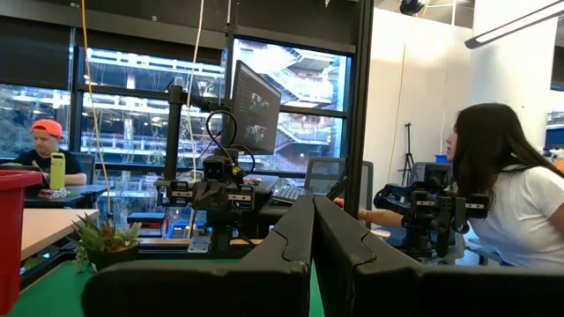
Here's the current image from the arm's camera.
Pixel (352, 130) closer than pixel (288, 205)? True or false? True.
